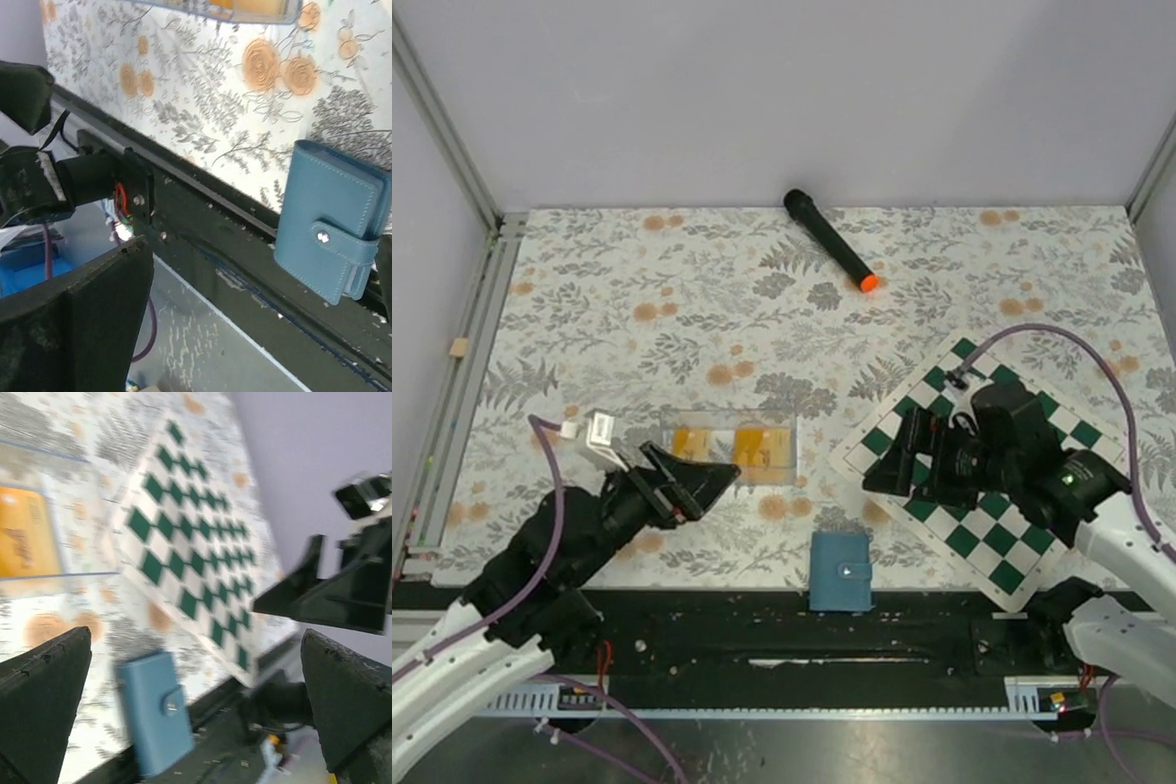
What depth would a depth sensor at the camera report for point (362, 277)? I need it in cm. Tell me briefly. Somewhere near 25.9 centimeters.
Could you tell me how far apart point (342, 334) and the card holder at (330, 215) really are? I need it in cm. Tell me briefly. roughly 10.9 centimeters
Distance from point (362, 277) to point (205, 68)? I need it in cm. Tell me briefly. Best guess: 22.4 centimeters.
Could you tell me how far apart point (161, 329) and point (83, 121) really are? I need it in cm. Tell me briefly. Looks like 31.9 centimeters.
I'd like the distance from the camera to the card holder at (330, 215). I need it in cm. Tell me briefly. Roughly 25.8 centimeters.
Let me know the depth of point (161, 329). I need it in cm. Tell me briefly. Roughly 58.0 centimeters.
